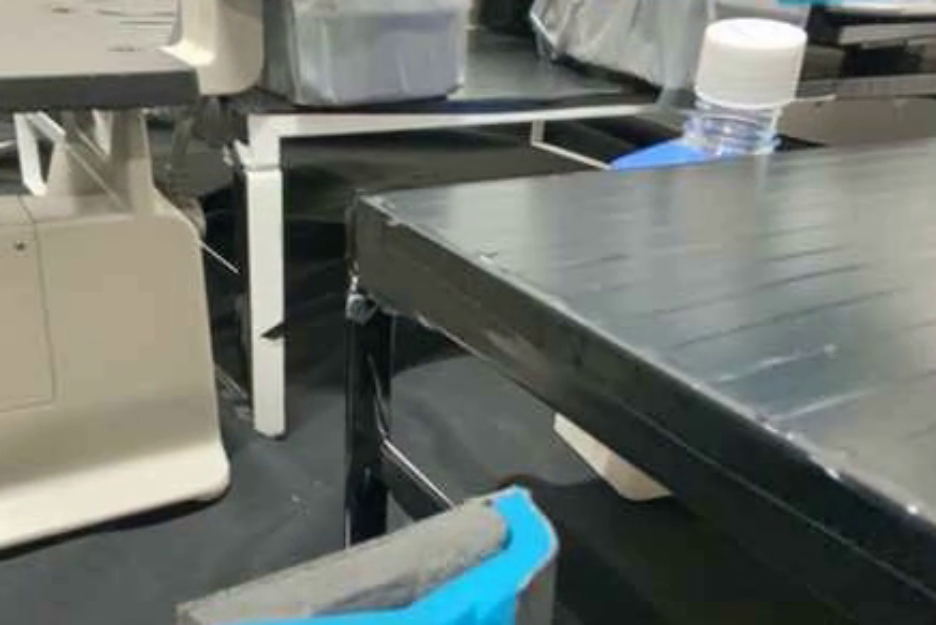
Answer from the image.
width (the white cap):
38mm
